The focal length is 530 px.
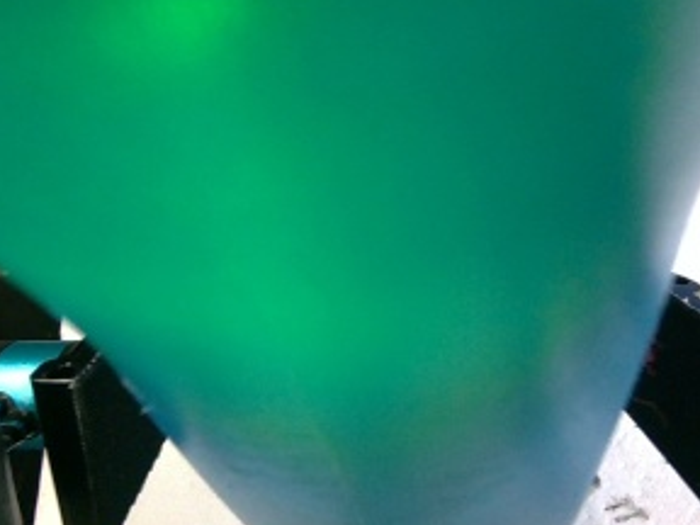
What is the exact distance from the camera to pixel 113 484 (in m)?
0.072

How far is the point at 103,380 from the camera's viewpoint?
0.070 m

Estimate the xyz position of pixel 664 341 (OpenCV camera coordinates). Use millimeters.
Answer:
(50, 13, 85)

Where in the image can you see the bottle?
(312, 210)

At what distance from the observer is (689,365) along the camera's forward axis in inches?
3.16

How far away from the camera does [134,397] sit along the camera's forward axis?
78 millimetres

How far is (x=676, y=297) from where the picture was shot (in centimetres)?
8.4

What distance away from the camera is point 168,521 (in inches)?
5.96

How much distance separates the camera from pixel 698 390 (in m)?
0.079

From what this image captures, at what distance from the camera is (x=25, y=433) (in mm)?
66

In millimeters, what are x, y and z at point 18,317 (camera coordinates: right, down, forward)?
(-200, 33, 314)
